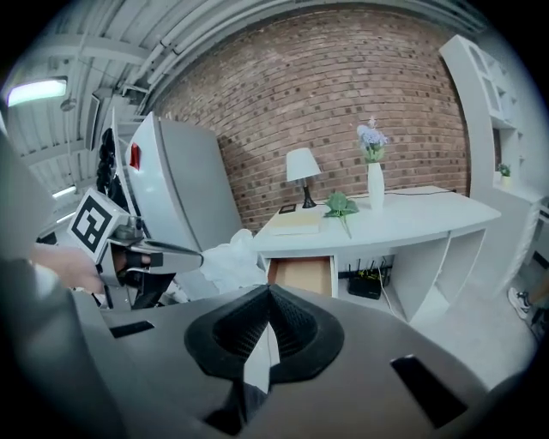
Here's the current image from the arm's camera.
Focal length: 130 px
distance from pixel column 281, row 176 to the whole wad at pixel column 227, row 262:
0.878 meters
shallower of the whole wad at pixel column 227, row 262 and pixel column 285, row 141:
The whole wad at pixel column 227, row 262
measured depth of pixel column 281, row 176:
0.966 meters
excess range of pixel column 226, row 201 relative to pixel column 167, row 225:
0.349 meters
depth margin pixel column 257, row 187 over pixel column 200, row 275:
0.322 meters
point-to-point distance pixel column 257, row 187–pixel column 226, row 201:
0.280 meters
